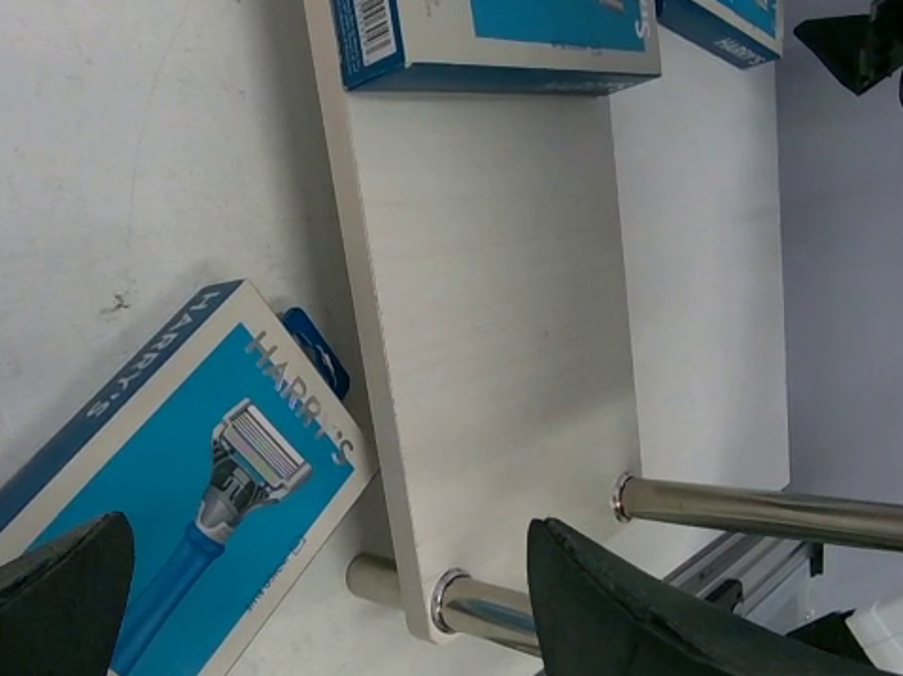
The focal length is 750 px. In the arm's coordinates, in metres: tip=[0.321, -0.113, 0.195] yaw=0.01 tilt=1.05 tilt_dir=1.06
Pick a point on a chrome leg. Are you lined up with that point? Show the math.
Chrome leg: at (875, 525)
Going straight down, the gripper lands at: (72, 479)
Error right in the picture ≈ 0.312 m
Error up in the picture ≈ -0.025 m
Picture right, in the arm's axes = (cos(yaw), sin(yaw)) = (cos(0.01), sin(0.01)) = (1.000, 0.010)
Picture up, in the arm's axes = (-sin(yaw), cos(yaw)) = (-0.010, 1.000)
Move = error right × picture right + error up × picture up = 0.312 × (1.000, 0.010) + (-0.025) × (-0.010, 1.000) = (0.312, -0.022) m
Target = tip + move = (0.321, -0.113) + (0.312, -0.022) = (0.633, -0.135) m
Distance to move = √(0.312² + (-0.022)²) = 0.313 m
Lined up (within 0.02 m)? 0.313 ≥ 0.02, so no
